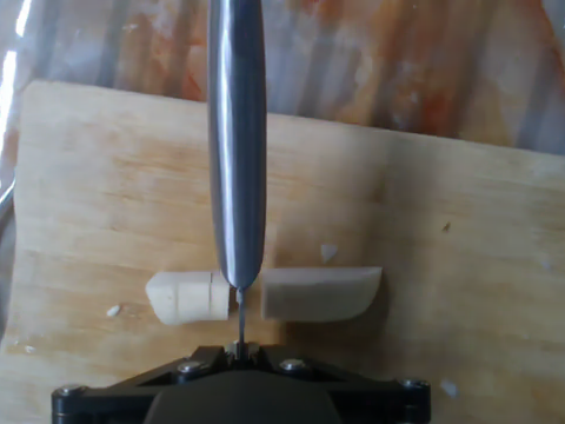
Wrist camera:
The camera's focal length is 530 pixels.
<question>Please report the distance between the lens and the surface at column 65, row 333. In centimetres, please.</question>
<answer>26.2 cm</answer>
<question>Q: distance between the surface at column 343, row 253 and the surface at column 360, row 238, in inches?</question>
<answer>0.4 in</answer>
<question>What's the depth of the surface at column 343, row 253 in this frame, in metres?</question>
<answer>0.259 m</answer>
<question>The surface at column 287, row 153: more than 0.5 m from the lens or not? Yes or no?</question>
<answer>no</answer>
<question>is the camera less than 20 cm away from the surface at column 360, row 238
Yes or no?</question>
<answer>no</answer>
